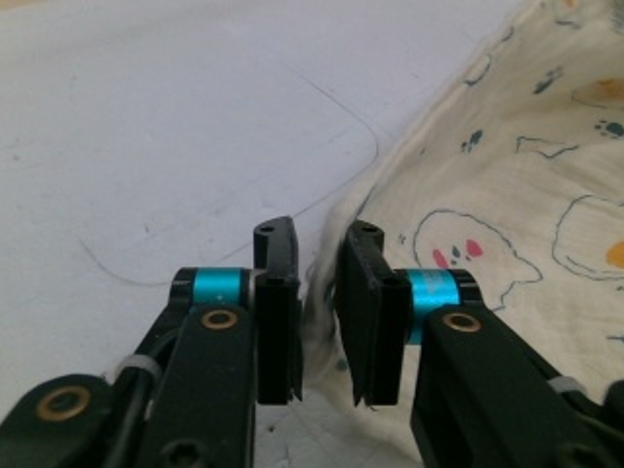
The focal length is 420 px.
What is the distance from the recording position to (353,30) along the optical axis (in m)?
0.290

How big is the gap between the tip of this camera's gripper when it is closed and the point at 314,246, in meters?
0.055

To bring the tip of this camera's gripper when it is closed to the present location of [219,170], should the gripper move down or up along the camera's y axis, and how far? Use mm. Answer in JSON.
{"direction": "up", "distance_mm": 34}

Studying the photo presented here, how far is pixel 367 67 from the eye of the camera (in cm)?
26.2

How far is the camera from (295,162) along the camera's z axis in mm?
196

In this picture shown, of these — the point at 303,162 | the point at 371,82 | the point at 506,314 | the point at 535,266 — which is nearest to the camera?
the point at 506,314

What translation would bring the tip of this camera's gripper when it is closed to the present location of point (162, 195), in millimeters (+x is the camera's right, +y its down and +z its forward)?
(-62, -22, 58)

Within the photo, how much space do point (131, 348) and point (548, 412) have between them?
0.116 metres

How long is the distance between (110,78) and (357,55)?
0.149 meters

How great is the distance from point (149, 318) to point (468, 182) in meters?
0.146

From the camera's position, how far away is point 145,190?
17.1 cm

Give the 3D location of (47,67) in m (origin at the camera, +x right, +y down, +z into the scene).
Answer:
(-0.142, -0.090, 0.213)

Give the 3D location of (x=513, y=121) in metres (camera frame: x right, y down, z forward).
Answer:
(0.096, -0.054, 0.211)

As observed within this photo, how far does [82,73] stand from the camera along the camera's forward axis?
21.4cm

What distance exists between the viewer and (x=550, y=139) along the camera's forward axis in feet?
0.706

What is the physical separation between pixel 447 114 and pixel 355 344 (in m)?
0.129

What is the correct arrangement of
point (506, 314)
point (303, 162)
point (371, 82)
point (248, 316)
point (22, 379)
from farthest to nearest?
1. point (371, 82)
2. point (303, 162)
3. point (506, 314)
4. point (22, 379)
5. point (248, 316)

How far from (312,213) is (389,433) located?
0.090m

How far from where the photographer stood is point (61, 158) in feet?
0.572

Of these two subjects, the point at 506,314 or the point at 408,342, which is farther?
the point at 506,314

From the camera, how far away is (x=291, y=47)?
262 mm

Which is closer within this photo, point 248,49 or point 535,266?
point 535,266

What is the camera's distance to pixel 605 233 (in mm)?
190

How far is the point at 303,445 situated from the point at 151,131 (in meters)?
0.150

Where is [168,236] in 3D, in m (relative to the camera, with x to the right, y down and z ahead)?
(-0.055, 0.001, 0.159)

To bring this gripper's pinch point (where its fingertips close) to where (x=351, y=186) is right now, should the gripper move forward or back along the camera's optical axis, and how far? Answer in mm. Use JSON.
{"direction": "forward", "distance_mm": 80}

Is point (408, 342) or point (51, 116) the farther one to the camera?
point (51, 116)
